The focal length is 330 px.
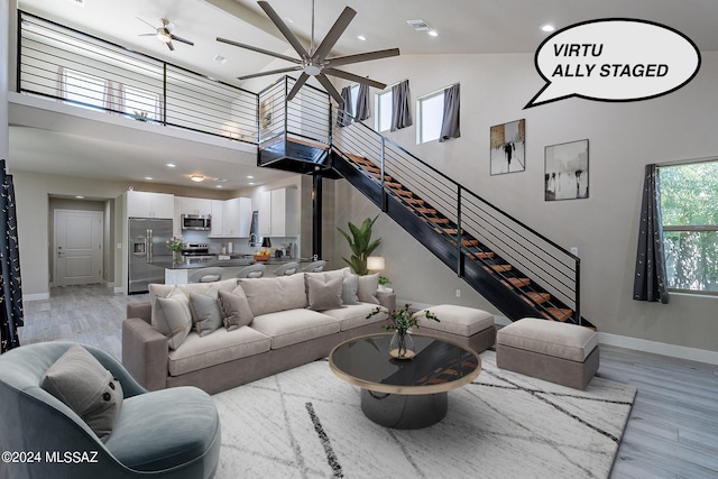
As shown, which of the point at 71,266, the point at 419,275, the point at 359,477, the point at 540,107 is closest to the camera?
the point at 359,477

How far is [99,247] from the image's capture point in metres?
9.50

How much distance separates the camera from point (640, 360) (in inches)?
145

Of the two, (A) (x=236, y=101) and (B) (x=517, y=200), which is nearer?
(B) (x=517, y=200)

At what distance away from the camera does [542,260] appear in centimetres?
483

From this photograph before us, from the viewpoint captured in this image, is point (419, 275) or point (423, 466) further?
point (419, 275)

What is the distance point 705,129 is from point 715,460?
3.47 m

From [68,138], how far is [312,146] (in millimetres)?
3551

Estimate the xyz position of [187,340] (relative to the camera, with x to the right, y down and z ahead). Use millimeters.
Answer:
(-1455, 859, 2816)

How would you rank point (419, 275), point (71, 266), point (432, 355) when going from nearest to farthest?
1. point (432, 355)
2. point (419, 275)
3. point (71, 266)

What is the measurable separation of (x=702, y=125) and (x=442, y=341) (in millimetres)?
3829

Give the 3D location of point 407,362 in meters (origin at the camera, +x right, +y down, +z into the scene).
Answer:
(0.37, 0.94, 2.52)

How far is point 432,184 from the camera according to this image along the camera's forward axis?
617 cm

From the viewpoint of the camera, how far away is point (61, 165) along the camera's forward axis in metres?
6.44

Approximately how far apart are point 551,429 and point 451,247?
2542 mm

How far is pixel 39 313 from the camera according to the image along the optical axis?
5.70 m

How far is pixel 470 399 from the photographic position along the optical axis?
2.70 metres

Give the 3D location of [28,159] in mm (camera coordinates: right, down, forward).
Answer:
(-5989, -1444, 6004)

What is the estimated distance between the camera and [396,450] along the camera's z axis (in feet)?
6.75

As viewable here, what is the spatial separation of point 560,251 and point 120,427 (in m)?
5.12

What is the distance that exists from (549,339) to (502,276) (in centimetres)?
133

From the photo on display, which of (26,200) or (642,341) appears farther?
(26,200)

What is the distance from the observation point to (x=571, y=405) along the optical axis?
8.63 feet
